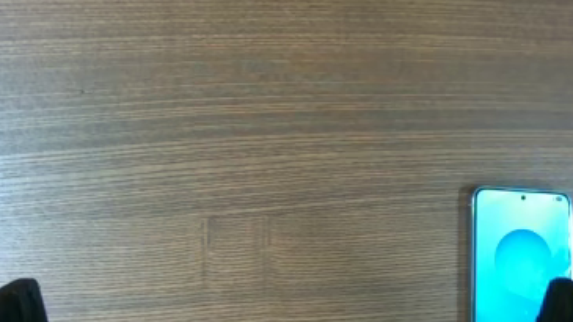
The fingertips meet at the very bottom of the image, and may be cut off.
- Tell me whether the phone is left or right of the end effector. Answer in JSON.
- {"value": "right"}
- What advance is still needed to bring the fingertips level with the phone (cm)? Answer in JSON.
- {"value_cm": 20.2}
